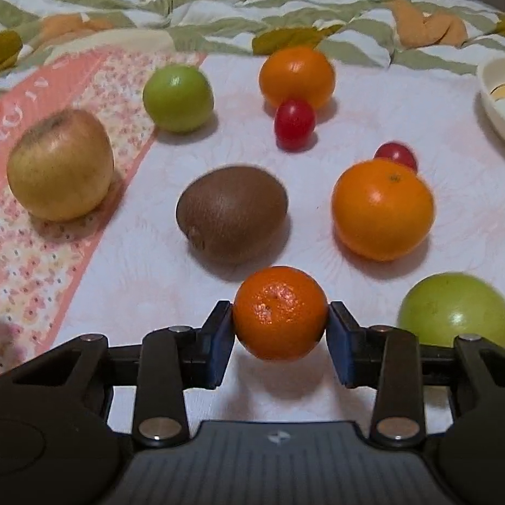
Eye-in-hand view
**Question:** For someone being photographed and looking back at this camera, is the green apple @ <445, 306> on their right or left?
Options: right | left
**Answer:** left

**Question:** For someone standing across from the camera and looking straight back at it, is the brown kiwi @ <231, 212> to the left or right of the green apple @ <445, 306>?
Options: right | left
**Answer:** right

**Question:** In image coordinates where y increases downward, which object has the smaller y value: the brown kiwi @ <231, 212> or the green apple @ <445, 306>?
Options: the brown kiwi | the green apple
**Answer:** the brown kiwi

